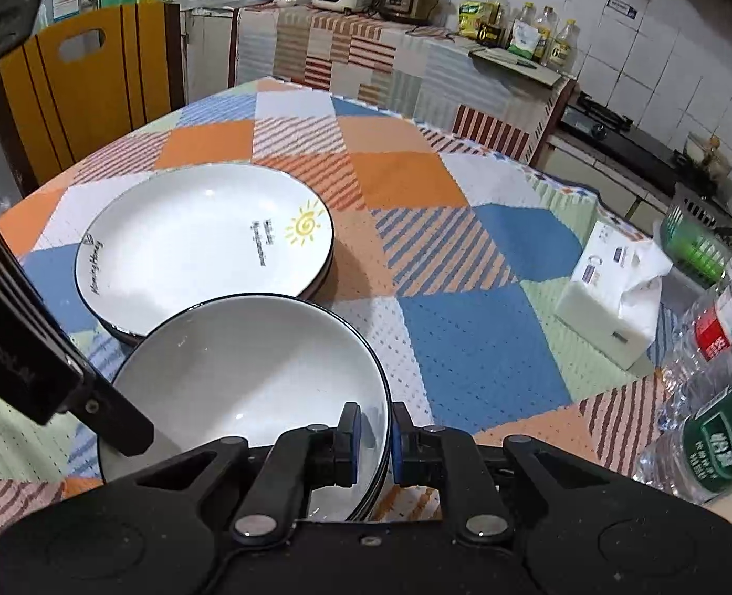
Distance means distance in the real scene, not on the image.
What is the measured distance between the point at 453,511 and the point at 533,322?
0.964ft

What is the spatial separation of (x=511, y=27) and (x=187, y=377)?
5.344 ft

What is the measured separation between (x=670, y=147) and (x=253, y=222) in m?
1.635

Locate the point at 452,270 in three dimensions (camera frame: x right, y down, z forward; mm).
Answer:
(79, -25, 354)

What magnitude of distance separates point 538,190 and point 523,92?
2.542ft

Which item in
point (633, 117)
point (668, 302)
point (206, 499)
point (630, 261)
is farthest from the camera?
point (633, 117)

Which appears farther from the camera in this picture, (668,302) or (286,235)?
(668,302)

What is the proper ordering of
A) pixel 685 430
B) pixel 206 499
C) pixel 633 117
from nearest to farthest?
pixel 206 499 < pixel 685 430 < pixel 633 117

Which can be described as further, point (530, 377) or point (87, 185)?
point (87, 185)

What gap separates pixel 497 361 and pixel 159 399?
0.238 m

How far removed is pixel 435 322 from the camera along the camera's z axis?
1.016 ft

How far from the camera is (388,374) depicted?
27.3 centimetres

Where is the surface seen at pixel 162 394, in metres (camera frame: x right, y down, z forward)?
(-0.092, 0.042, 0.156)

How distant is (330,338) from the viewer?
6.37 inches

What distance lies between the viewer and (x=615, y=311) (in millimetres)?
285

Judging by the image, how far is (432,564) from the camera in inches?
1.87

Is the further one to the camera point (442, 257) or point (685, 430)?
point (442, 257)

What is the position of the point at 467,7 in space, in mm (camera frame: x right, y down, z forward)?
(404, -1202, 1248)

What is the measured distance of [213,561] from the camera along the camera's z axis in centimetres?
4.4

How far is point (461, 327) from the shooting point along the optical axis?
12.19 inches

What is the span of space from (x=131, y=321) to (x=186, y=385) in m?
0.104

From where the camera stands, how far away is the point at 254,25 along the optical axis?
1.329 m

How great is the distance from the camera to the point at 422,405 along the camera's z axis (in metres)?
0.259
